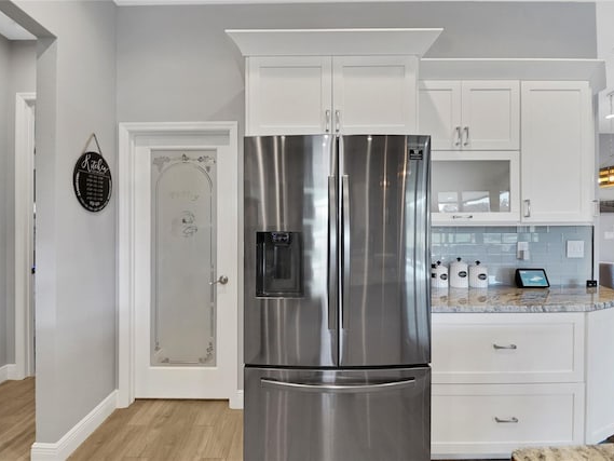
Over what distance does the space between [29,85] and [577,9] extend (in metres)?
4.40

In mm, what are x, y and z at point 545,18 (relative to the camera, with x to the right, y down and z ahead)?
(1770, -1571, 2638)

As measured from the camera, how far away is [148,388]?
2.70 m

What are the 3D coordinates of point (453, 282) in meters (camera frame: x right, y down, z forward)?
(1.04, 0.37, 2.51)

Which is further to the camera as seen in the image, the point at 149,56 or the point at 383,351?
the point at 149,56

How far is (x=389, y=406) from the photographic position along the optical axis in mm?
1719

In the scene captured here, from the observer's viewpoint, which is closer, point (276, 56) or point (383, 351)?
point (383, 351)

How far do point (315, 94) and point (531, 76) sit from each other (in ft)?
4.74

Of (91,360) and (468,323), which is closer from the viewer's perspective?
(468,323)

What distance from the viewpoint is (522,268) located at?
2.62 m

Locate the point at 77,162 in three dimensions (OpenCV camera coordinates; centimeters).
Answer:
(-142, -42, 215)

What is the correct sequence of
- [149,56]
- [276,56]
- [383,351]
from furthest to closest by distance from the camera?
[149,56], [276,56], [383,351]

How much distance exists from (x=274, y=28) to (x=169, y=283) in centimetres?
208

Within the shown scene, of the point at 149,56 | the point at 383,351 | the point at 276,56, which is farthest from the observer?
the point at 149,56

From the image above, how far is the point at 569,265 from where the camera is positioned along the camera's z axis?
2.64 metres

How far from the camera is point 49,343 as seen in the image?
1954mm

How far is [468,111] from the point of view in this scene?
2.34m

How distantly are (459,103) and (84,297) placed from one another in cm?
274

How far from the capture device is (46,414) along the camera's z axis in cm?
197

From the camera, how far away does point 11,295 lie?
2.94 metres

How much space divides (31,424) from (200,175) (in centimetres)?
206

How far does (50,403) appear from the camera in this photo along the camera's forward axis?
6.44 ft

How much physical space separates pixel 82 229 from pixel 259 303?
52.8 inches
